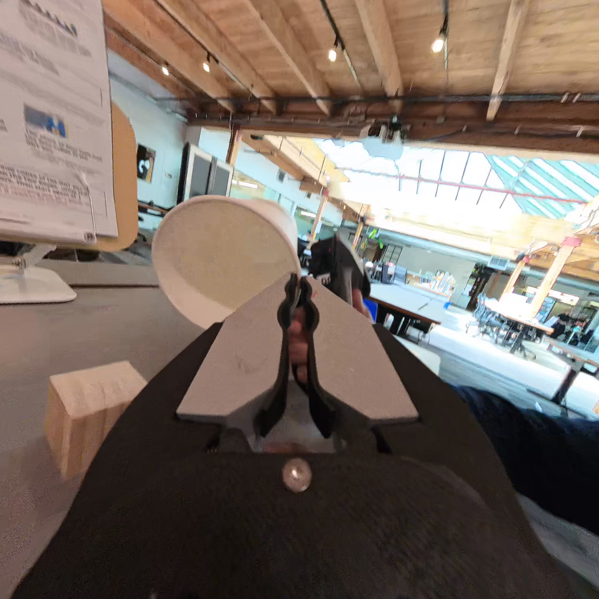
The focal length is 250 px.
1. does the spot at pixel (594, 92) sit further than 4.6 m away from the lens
Nope.
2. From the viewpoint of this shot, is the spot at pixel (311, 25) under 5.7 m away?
Yep.
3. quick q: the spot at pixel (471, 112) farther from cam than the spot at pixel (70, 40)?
Yep.
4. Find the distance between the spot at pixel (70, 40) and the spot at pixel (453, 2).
~3.6 m.
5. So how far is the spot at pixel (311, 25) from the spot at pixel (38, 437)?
~4.6 m.
